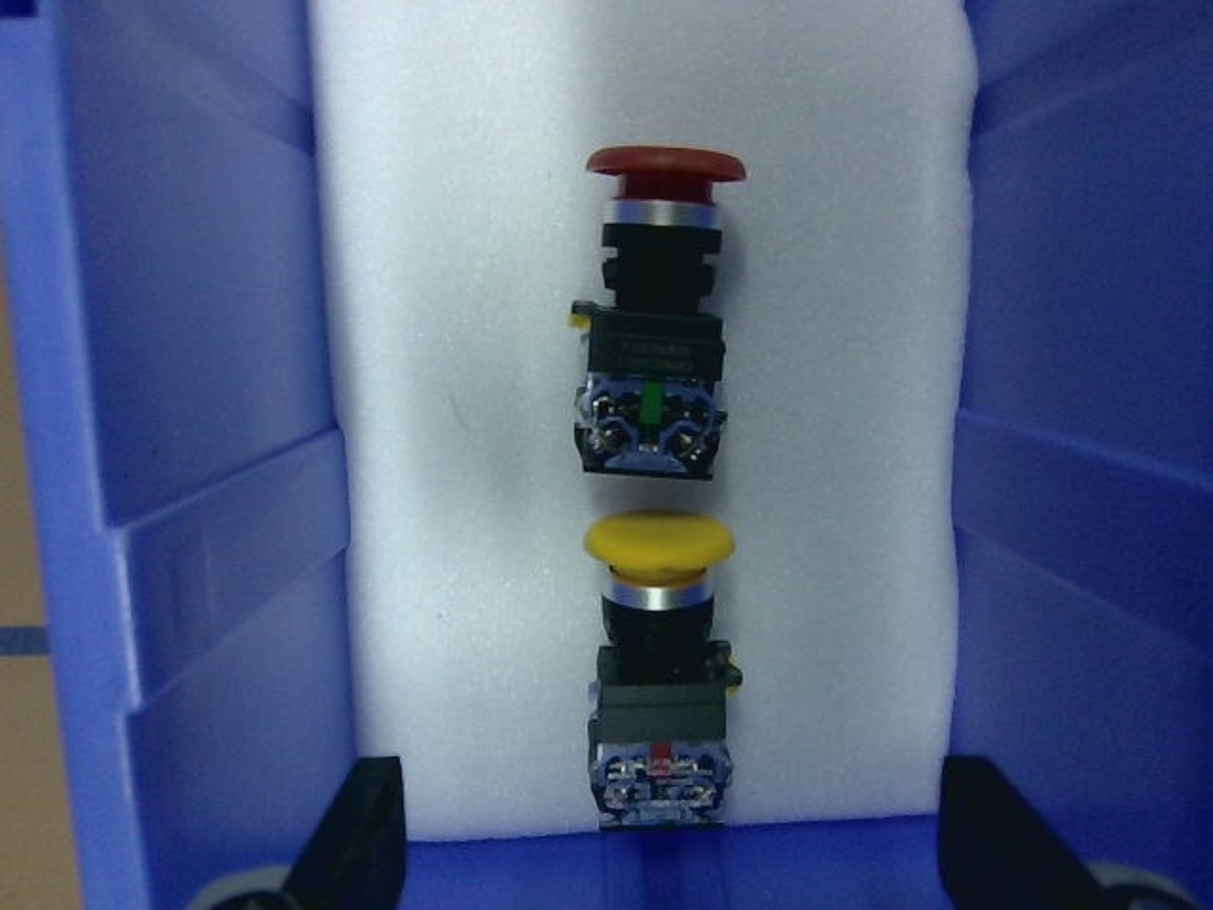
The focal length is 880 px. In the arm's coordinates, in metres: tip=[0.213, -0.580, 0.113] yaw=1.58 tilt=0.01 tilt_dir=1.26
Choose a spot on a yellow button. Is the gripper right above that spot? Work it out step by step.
Yellow button: pixel (654, 548)
Where the gripper would land: (659, 657)
Gap right in the image ~ -0.001 m
Gap up in the image ~ 0.029 m
Image right, in the arm's axes = (cos(yaw), sin(yaw)) = (cos(1.58), sin(1.58)) = (-0.009, 1.000)
Image up, in the arm's axes = (-sin(yaw), cos(yaw)) = (-1.000, -0.009)
Move = gap right * image right + gap up * image up = -0.001 * (-0.009, 1.000) + 0.029 * (-1.000, -0.009) = (-0.029, -0.001) m
Target = tip + move = (0.213, -0.580) + (-0.029, -0.001) = (0.184, -0.581) m
Distance to move = sqrt((-0.029)**2 + (-0.001)**2) = 0.029 m
Lined up (within 0.02 m)? 0.029 >= 0.02, so no
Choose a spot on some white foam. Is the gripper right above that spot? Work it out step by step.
White foam: pixel (465, 112)
Where the gripper would land: (659, 657)
Gap right in the image ~ -0.047 m
Gap up in the image ~ 0.139 m
Image right, in the arm's axes = (cos(yaw), sin(yaw)) = (cos(1.58), sin(1.58)) = (-0.009, 1.000)
Image up, in the arm's axes = (-sin(yaw), cos(yaw)) = (-1.000, -0.009)
Move = gap right * image right + gap up * image up = -0.047 * (-0.009, 1.000) + 0.139 * (-1.000, -0.009) = (-0.139, -0.048) m
Target = tip + move = (0.213, -0.580) + (-0.139, -0.048) = (0.074, -0.628) m
Distance to move = sqrt((-0.139)**2 + (-0.048)**2) = 0.147 m
Lined up (within 0.02 m)? 0.147 >= 0.02, so no
